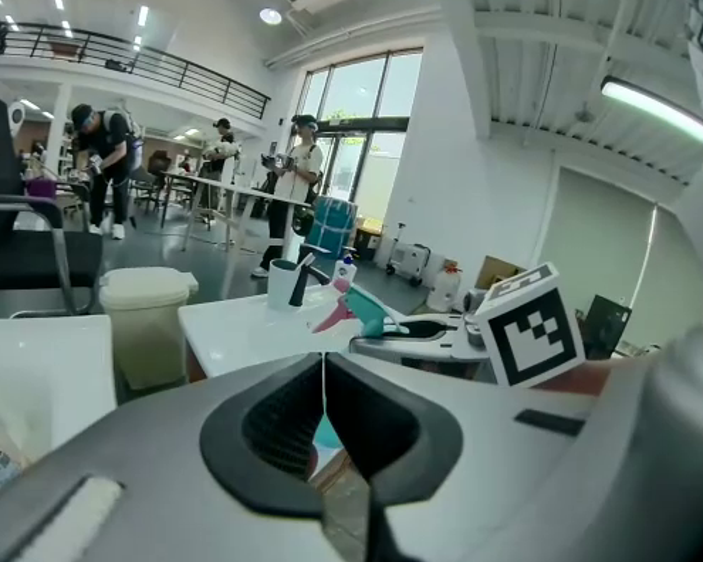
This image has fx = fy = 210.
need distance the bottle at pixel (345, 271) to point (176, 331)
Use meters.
Approximately 0.618 m
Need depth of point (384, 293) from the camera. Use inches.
Approximately 97.7 in
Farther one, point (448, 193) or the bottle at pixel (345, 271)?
Point (448, 193)
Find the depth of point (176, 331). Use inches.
Approximately 22.9 in
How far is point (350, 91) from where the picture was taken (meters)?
Approximately 3.720 m
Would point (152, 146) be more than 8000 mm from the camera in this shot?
No
